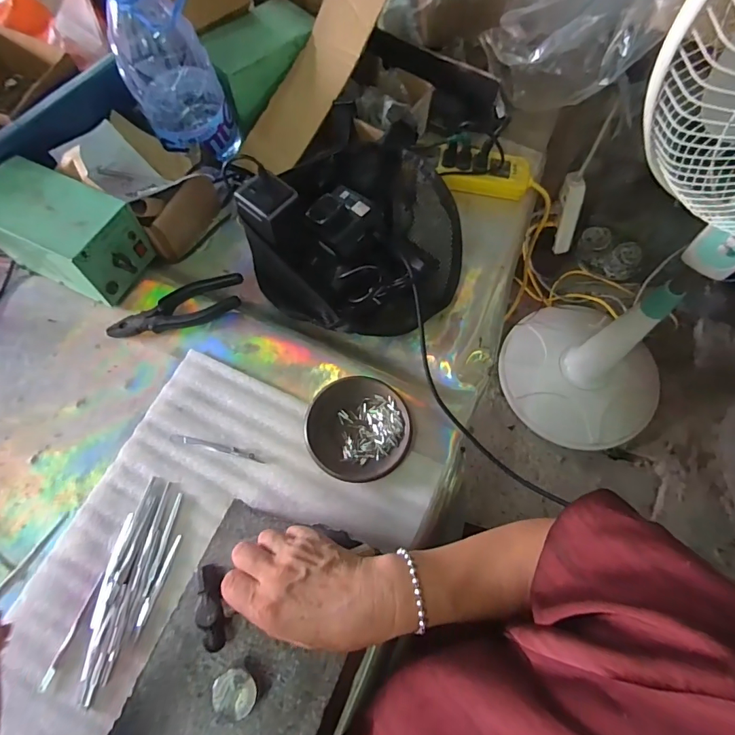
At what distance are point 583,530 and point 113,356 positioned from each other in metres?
0.52

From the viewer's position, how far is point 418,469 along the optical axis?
470 mm

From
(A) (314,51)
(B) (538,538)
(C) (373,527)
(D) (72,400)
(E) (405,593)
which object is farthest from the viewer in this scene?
(A) (314,51)

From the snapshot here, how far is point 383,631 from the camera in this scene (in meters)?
0.31

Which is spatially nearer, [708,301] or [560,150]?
[560,150]

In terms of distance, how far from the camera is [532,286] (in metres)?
1.08

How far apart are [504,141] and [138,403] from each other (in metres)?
0.63

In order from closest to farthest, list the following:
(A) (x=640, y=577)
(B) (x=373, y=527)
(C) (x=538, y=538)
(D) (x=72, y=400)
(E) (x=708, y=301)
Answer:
1. (A) (x=640, y=577)
2. (C) (x=538, y=538)
3. (B) (x=373, y=527)
4. (D) (x=72, y=400)
5. (E) (x=708, y=301)

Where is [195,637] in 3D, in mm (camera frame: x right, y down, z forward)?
(-144, 226, 363)

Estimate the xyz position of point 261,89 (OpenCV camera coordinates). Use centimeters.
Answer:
(-14.6, -38.1, 59.3)

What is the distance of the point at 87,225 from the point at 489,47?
58.1 centimetres

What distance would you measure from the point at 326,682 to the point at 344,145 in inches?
23.40

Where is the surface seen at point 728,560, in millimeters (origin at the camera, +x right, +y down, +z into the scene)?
(790, 421, 946)

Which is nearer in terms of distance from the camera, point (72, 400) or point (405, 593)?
point (405, 593)

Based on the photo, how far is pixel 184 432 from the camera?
48.1cm

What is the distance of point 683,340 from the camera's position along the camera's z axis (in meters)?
1.12

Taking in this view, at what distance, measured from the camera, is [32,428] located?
19.26 inches

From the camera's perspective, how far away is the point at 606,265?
3.766 feet

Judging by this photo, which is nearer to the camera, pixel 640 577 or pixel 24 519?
pixel 640 577

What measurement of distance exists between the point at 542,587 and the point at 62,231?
568mm

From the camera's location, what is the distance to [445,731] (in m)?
0.25

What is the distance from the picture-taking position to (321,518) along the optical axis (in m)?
0.45

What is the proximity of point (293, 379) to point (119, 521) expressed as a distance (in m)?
0.23
